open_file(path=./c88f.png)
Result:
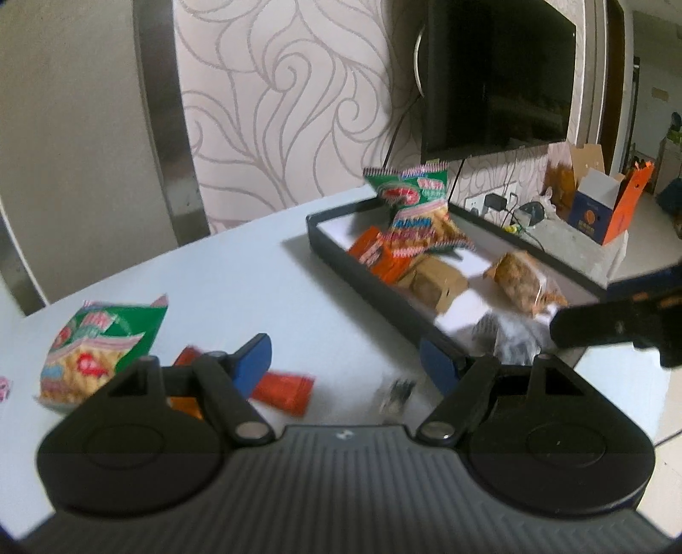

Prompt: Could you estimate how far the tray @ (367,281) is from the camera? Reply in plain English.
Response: Its depth is about 10.9 inches.

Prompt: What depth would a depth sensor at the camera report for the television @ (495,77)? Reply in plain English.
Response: Maybe 24.7 inches.

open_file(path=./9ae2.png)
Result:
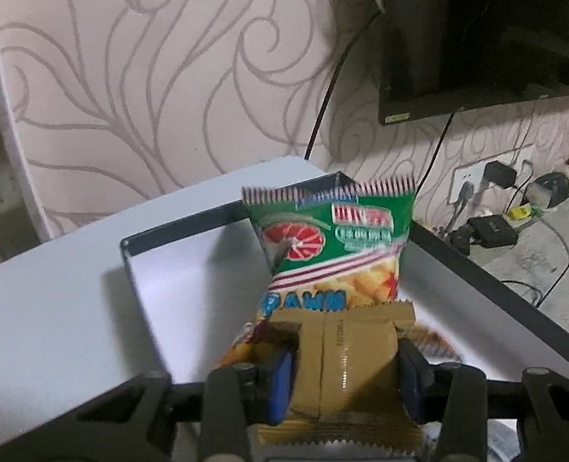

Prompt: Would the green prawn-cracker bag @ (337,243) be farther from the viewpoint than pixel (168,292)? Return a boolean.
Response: false

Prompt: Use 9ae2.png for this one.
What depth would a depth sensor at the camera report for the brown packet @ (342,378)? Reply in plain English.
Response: It's 4.8 inches away.

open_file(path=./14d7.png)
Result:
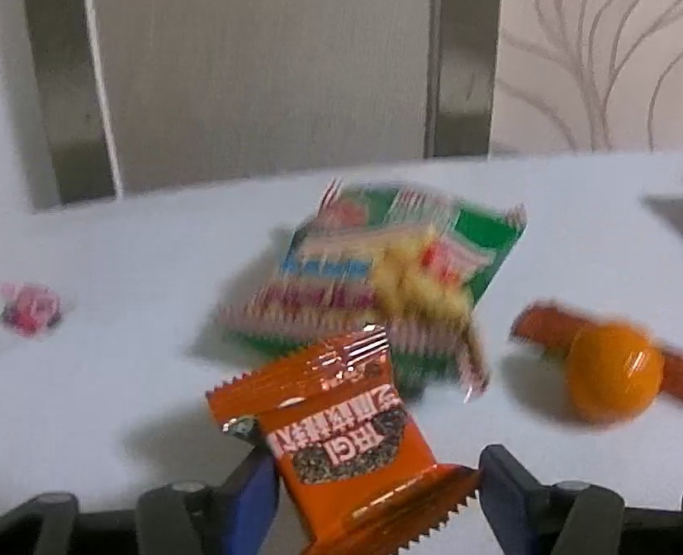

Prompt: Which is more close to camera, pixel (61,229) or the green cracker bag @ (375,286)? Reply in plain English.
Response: The green cracker bag @ (375,286) sits closer.

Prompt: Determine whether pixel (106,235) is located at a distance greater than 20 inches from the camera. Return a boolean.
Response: false

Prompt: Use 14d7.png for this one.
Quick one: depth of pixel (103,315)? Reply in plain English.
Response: Its depth is about 12.1 inches.

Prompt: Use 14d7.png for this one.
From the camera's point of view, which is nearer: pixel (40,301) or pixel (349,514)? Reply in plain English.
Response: Pixel (349,514) is closer.

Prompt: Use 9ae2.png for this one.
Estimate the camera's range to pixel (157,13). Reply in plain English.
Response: I'd estimate 15.2 inches.

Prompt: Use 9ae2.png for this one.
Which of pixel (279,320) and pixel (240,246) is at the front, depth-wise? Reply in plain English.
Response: Pixel (279,320), by the look of it.

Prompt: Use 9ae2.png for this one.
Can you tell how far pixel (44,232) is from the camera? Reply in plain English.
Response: That's 16.3 inches.

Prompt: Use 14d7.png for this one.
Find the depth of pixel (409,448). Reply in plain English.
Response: It's roughly 5.6 inches from the lens.

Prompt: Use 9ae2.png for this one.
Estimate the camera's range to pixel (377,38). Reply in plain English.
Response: Around 21.0 inches.

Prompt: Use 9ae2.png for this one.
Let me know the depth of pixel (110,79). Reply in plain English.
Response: Looks like 15.7 inches.

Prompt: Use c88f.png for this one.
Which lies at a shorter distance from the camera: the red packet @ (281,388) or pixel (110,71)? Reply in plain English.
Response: The red packet @ (281,388), by the look of it.

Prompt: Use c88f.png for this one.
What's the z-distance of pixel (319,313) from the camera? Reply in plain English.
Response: It's roughly 11.2 inches from the lens.

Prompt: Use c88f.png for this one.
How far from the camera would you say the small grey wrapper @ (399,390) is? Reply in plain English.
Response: About 8.0 inches from the camera.

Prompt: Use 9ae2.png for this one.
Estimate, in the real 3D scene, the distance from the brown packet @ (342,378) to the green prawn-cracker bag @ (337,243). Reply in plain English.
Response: They're about 2.8 inches apart.

